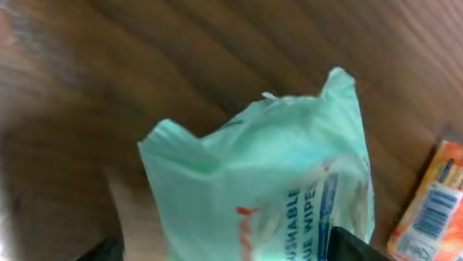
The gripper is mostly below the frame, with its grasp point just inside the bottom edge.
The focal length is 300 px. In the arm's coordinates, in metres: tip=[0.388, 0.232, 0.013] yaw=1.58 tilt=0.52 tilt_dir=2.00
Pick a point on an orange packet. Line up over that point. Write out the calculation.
Orange packet: at (444, 239)
Where the gripper would land: (214, 256)
Gap right in the picture ≈ 0.135 m
Gap up in the picture ≈ -0.026 m, after correcting for the viewing angle (in raw pixels, the point is above the landing spot)
Picture right, in the arm's axes = (cos(yaw), sin(yaw)) = (cos(1.58), sin(1.58)) = (-0.009, 1.000)
Picture up, in the arm's axes = (-sin(yaw), cos(yaw)) = (-1.000, -0.009)
Move = gap right · picture right + gap up · picture up = 0.135 · (-0.009, 1.000) + (-0.026) · (-1.000, -0.009) = (0.025, 0.135) m
Goal = tip + move = (0.388, 0.232) + (0.025, 0.135) = (0.413, 0.367) m
Distance to move = √(0.025² + 0.135²) = 0.137 m
Lined up before the move (within 0.02 m)? 0.137 ≥ 0.02, so no
